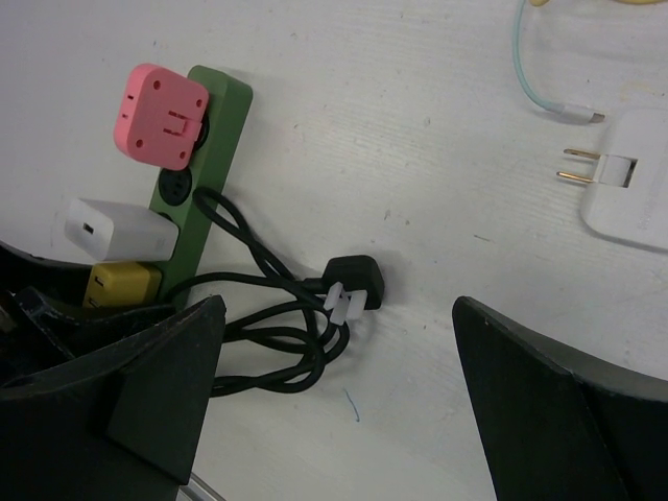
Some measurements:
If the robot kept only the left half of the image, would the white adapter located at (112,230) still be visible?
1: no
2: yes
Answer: 2
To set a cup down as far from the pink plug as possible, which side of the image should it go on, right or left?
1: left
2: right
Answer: 2
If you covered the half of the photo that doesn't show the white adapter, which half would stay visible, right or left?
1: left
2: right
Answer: 1
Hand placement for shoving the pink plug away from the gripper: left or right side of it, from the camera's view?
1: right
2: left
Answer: 1
